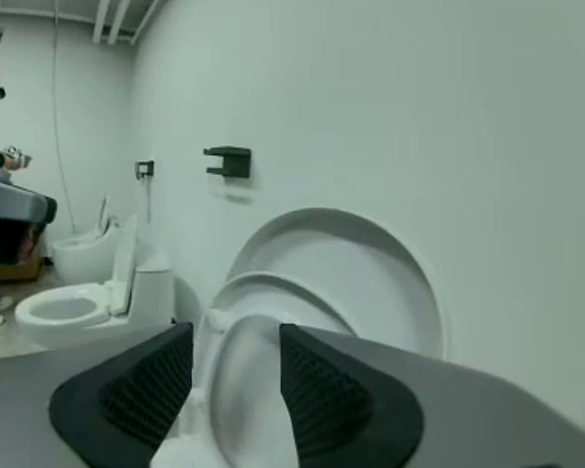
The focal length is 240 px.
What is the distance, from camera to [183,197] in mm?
1143

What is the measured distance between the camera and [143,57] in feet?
5.276

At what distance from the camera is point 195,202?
1.047 m

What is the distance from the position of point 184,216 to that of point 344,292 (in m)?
1.057

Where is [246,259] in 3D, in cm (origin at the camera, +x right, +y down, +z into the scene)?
(-7.7, 4.4, 39.8)

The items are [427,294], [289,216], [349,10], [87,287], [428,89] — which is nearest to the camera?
[427,294]

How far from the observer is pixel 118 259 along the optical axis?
3.287ft

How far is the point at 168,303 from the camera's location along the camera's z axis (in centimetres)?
98.6

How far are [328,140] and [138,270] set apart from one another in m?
0.877

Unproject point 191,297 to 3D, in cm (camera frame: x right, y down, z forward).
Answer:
(-52.8, 35.2, 118.1)

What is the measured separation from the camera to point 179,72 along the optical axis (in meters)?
1.083

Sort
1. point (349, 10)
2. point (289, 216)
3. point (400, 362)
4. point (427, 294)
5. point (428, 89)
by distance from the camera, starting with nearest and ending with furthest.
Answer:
point (400, 362) → point (427, 294) → point (289, 216) → point (428, 89) → point (349, 10)

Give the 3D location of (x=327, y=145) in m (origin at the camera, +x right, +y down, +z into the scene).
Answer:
(0.090, -0.213, 0.564)

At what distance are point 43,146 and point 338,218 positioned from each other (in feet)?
9.487

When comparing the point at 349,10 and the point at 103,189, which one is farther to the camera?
the point at 103,189

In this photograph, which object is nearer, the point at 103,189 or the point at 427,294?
the point at 427,294

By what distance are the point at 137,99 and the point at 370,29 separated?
7.524ft

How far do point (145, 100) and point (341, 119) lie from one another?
1897mm

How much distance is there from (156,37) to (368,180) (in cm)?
212.4

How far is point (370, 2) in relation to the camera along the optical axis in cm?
41.2

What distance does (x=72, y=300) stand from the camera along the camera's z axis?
829mm

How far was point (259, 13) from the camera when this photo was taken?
638 millimetres

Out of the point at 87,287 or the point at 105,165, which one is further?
the point at 105,165
